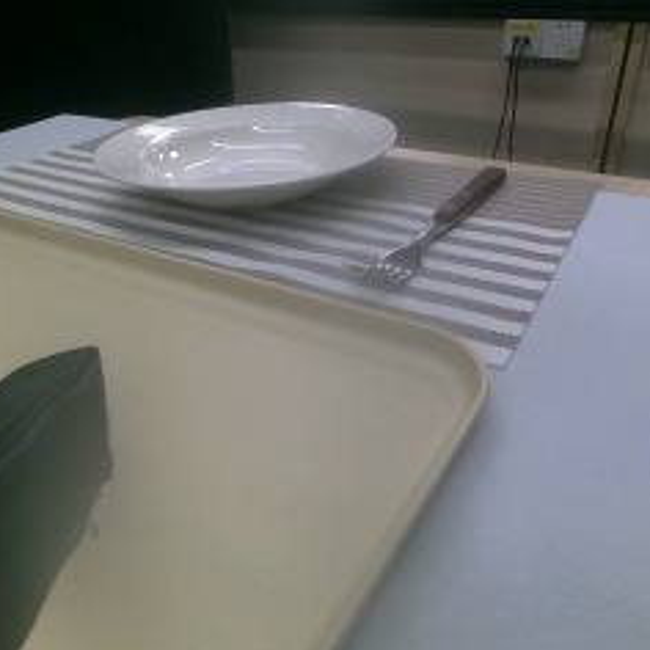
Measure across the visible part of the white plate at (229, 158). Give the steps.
True size: about 19.3 cm
Edge pixels: (97, 166), (391, 145)
Size in pixels = sqrt((391 - 97)^2 + (166 - 145)^2) = 295 px
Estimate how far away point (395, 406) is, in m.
0.220
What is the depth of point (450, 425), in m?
0.208
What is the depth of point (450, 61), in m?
1.441
